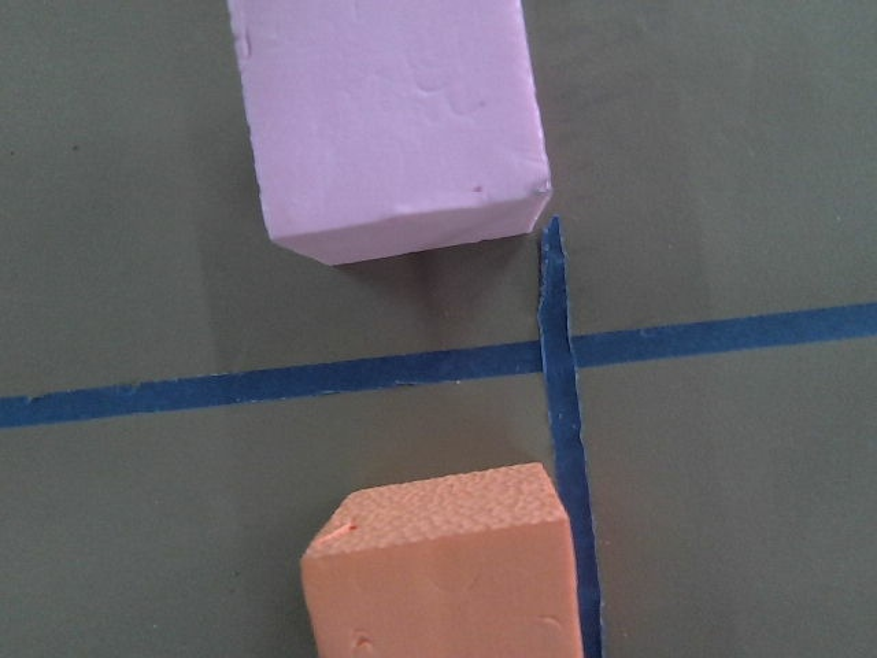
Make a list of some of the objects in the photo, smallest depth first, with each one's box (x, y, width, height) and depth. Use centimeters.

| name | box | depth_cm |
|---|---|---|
| orange foam block | [301, 463, 281, 195] | 13.2 |
| purple foam block | [229, 0, 322, 265] | 13.6 |
| blue tape | [573, 303, 304, 64] | 18.8 |
| blue tape | [539, 218, 63, 440] | 19.2 |
| blue tape | [0, 341, 541, 87] | 19.3 |

